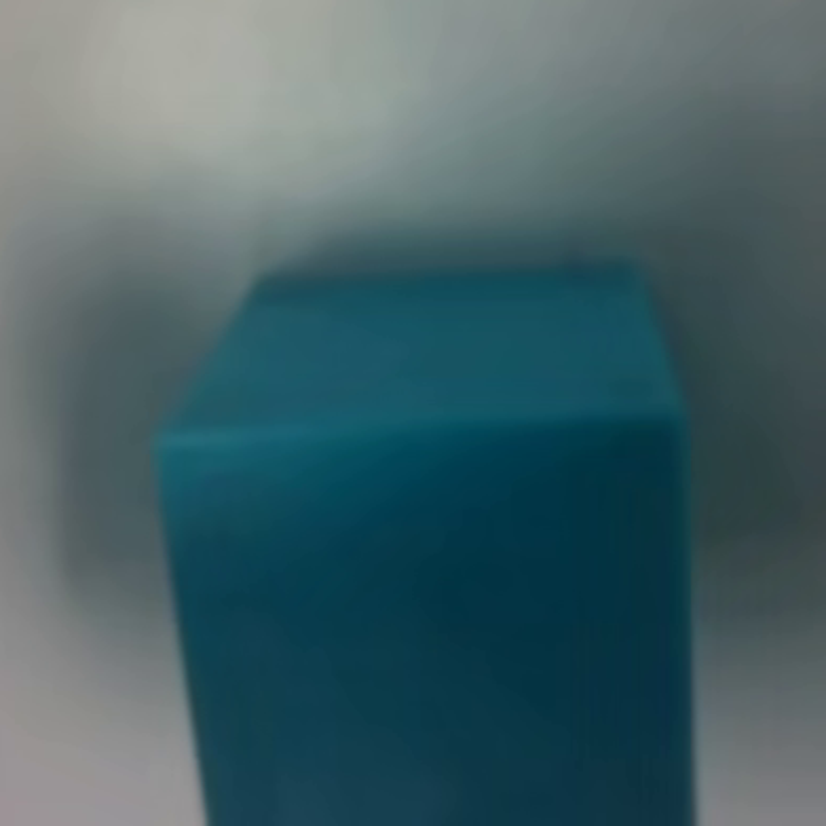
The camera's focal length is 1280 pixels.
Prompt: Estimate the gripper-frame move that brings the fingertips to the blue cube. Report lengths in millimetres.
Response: left by 2 mm; up by 18 mm; back by 12 mm

